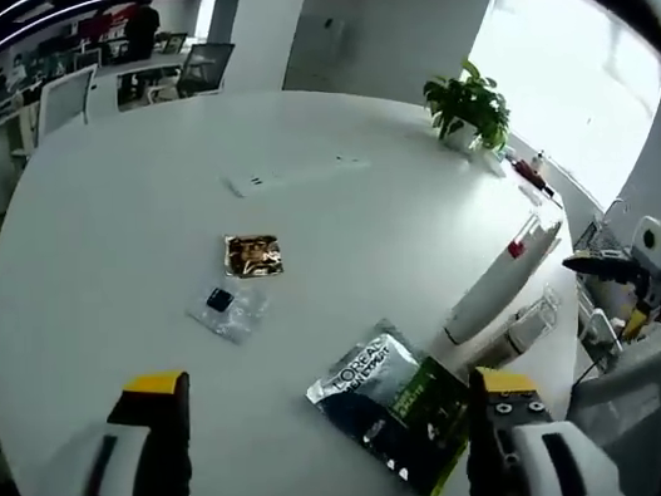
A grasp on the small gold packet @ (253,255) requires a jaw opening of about 62 millimetres.
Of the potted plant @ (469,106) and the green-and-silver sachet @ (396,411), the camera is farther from the potted plant.
